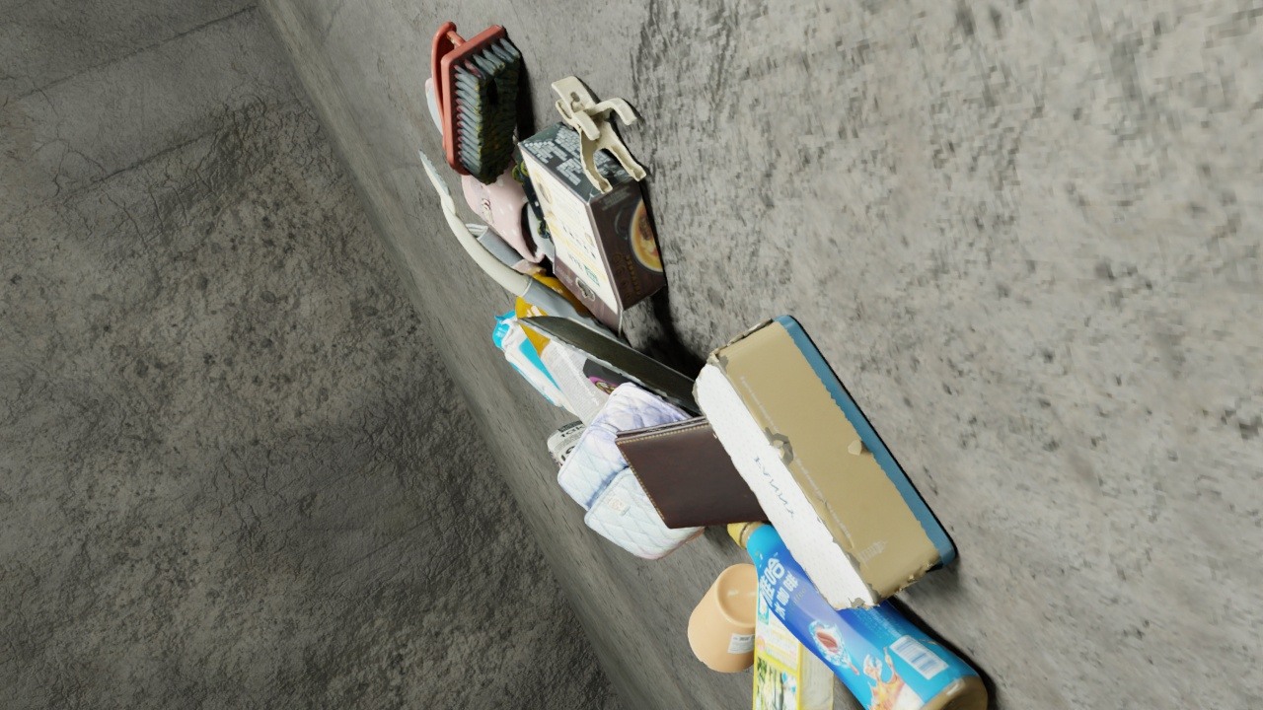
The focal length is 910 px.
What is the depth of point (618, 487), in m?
0.759
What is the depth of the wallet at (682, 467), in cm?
65.5
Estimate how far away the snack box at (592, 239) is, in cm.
68.6
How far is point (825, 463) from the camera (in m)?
0.503
